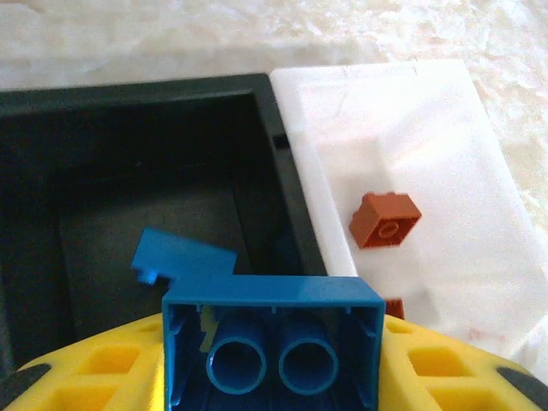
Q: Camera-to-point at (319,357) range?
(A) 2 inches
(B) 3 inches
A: (B) 3 inches
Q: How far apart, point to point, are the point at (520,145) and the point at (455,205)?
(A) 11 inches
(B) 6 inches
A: (B) 6 inches
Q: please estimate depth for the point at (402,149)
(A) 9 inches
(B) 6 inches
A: (A) 9 inches
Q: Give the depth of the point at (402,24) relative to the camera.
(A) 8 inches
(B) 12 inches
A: (B) 12 inches
